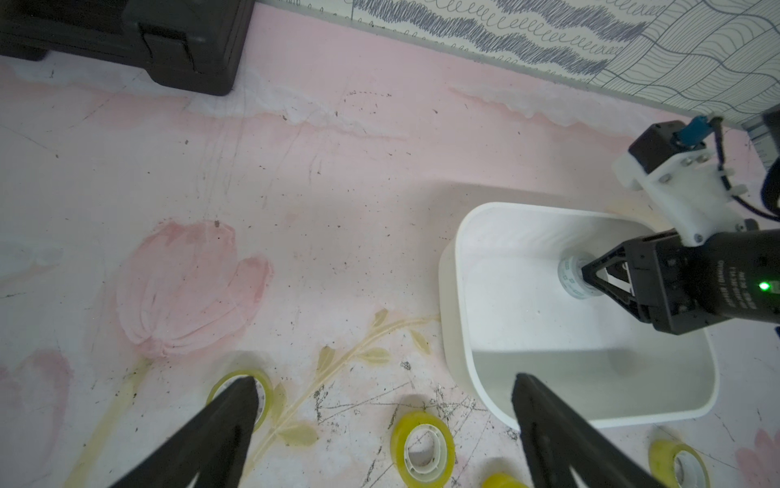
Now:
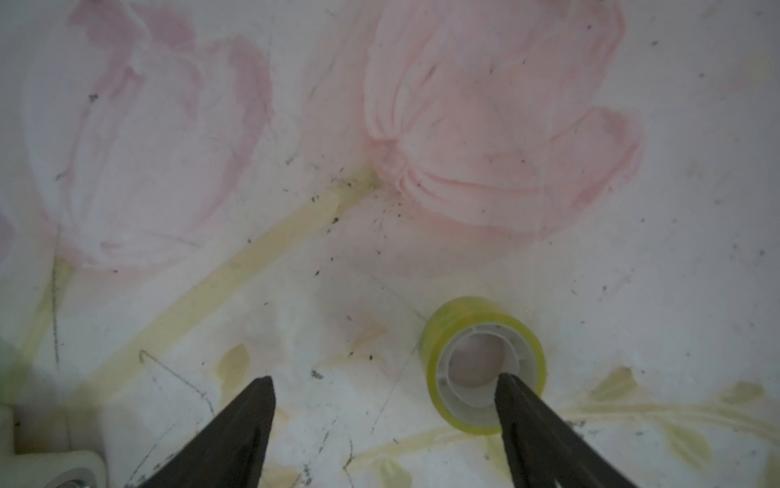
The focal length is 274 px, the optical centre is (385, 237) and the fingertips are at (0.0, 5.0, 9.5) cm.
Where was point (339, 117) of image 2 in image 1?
[114, 347]
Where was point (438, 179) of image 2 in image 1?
[182, 337]
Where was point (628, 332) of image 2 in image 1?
[315, 332]
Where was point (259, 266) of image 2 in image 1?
[97, 454]
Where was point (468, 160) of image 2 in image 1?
[193, 319]
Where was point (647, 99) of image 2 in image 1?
[260, 245]
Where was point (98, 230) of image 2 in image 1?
out of view
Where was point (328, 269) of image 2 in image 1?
[142, 422]
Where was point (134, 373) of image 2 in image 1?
out of view
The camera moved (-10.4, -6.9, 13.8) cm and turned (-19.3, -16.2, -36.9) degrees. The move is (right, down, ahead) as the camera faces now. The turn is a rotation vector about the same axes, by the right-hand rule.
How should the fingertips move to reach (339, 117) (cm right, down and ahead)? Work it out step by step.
Same point in image 1: (114, 347)
Lens distortion: small
Without the rotation = (114, 347) rotated by (19.3, 16.2, 36.9) degrees = (247, 116)
Shift in x = 247 − 339 = -92 px
Pixels from centre = 247 − 385 = -138 px
Depth = (focal length × move right − pixels from centre × move ahead) ÷ shift = (274 × (-10.4) − (-138) × 13.8) ÷ (-92) = (-2849.6 − (-1904.4)) ÷ (-92) = -945.2 ÷ (-92) = 10.3 cm
Right of the camera ≈ -1.7 cm
Down from the camera ≈ -4.2 cm
Offset = (right, down, depth) − fingertips = (-1.7, -4.2, 10.3) − (0.0, 5.0, 9.5) = (-1.7, -9.2, 0.8) cm
Between the fingers? no
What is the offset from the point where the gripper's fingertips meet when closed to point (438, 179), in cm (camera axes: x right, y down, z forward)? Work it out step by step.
Same point in image 1: (182, 337)
Lens distortion: small
Without the rotation = (182, 337) rotated by (19.3, 16.2, 36.9) degrees = (290, 141)
Shift in x = 290 − 438 = -148 px
Pixels from centre = 290 − 385 = -95 px
Depth = (focal length × move right − pixels from centre × move ahead) ÷ shift = (274 × (-10.4) − (-95) × 13.8) ÷ (-148) = (-2849.6 − (-1311)) ÷ (-148) = -1538.6 ÷ (-148) = 10.4 cm
Right of the camera = (x − centre x) × depth ÷ focal length = (438 − 385) × 10.4 ÷ 274 = 2.0 cm
Down from the camera = (y − centre y) × depth ÷ focal length = (179 − 237) × 10.4 ÷ 274 = -2.2 cm
Offset = (right, down, depth) − fingertips = (2.0, -2.2, 10.4) − (0.0, 5.0, 9.5) = (2.0, -7.2, 0.9) cm
Between the fingers? no
